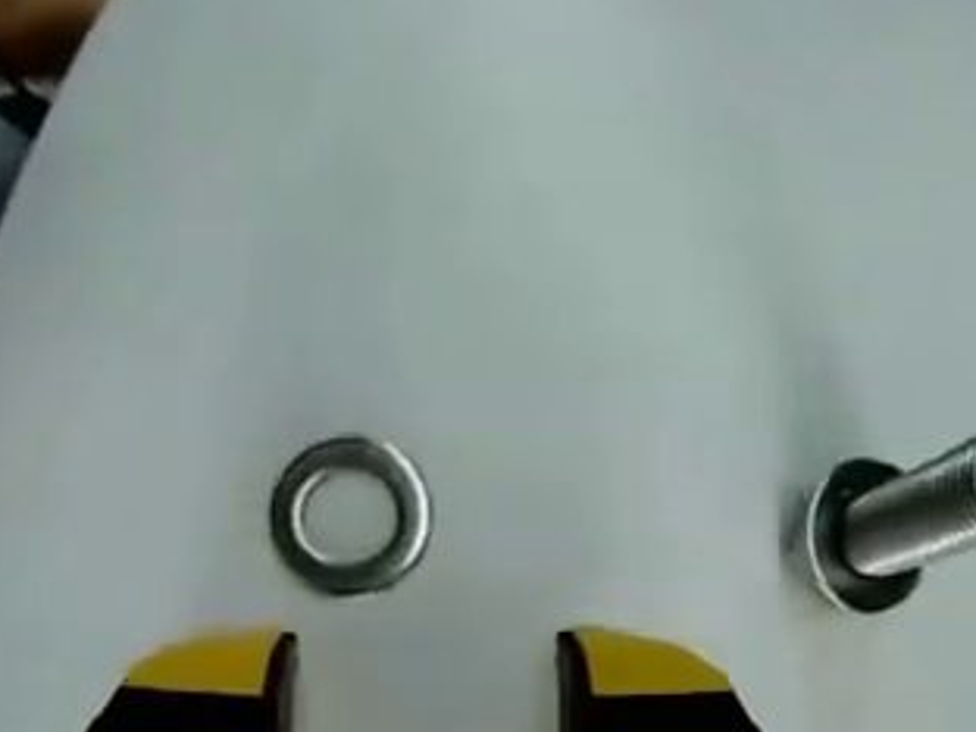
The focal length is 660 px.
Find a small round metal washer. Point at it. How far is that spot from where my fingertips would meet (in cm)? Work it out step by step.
Where the fingertips would meet: pixel (423, 648), depth ≈ 12.5 cm
Small round metal washer: pixel (348, 455), depth ≈ 15.0 cm
Forward = object depth - fingertip depth = 15.0 - 12.5 = 2.5 cm
Right of the fingertips ≈ -1.7 cm
Down from the fingertips ≈ -3.7 cm
Total distance = √(forward² + right² + down²) = √(2.5² + (-1.7)² + (-3.7)²) = 4.8 cm
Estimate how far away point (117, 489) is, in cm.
15.2
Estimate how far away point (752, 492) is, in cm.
13.7
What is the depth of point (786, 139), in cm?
18.2
